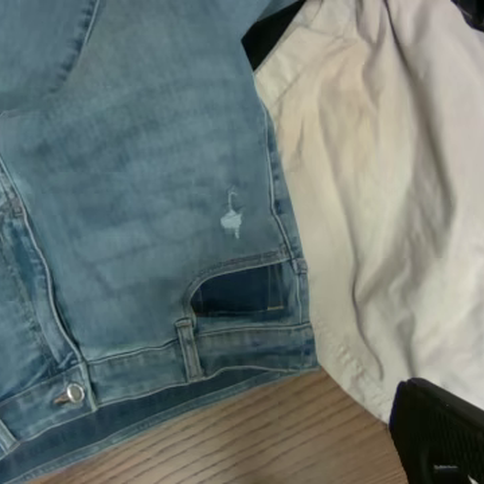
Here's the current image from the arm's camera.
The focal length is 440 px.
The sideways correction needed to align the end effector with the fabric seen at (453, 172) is 7.7 in right.
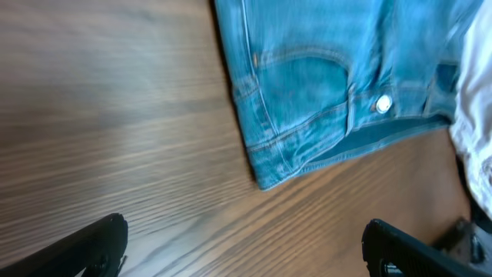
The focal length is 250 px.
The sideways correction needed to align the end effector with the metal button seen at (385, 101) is 6.3 in right.
